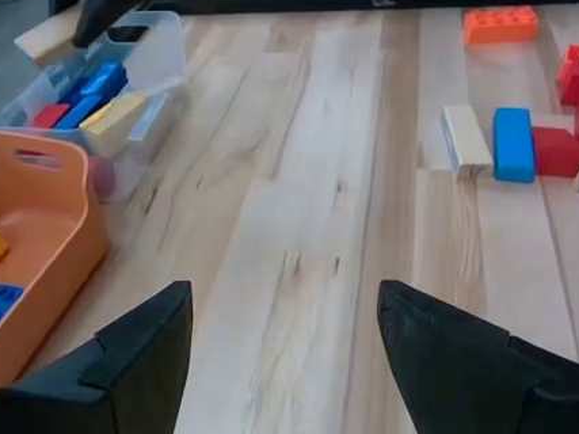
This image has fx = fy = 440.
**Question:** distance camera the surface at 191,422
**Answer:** Roughly 9.4 inches from the viewpoint.

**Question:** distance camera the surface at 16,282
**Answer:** Roughly 12.0 inches from the viewpoint.

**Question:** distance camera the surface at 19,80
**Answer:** Roughly 91.4 inches from the viewpoint.

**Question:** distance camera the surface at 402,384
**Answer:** Roughly 3.8 inches from the viewpoint.

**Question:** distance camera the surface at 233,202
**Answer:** Roughly 13.9 inches from the viewpoint.

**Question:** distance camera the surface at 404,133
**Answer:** Roughly 15.6 inches from the viewpoint.

